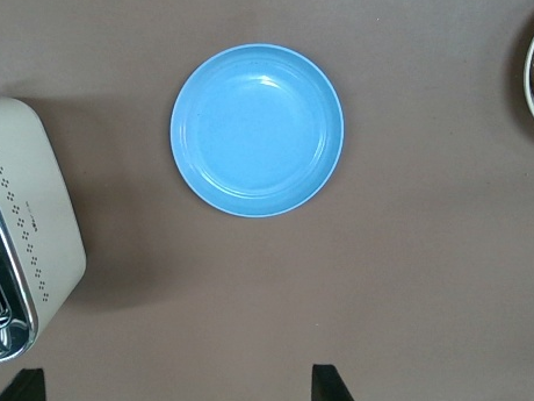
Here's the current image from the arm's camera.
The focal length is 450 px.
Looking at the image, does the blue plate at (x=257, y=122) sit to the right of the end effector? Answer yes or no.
yes

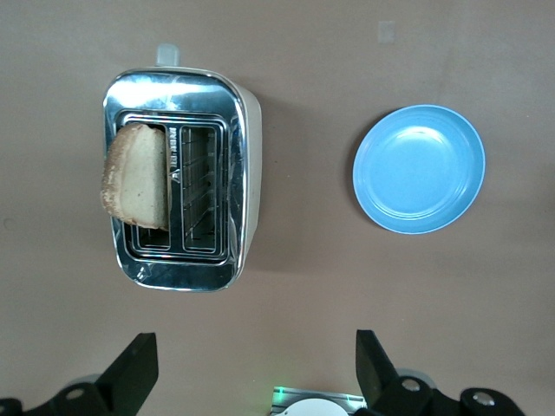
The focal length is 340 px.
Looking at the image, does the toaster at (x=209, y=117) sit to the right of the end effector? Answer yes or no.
no

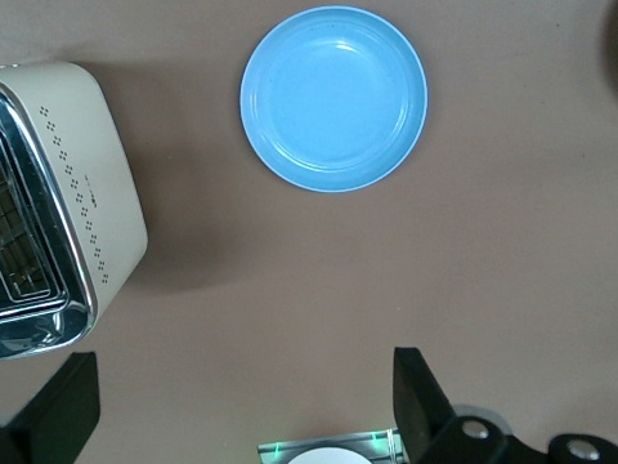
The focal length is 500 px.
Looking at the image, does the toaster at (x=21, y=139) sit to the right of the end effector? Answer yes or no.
no

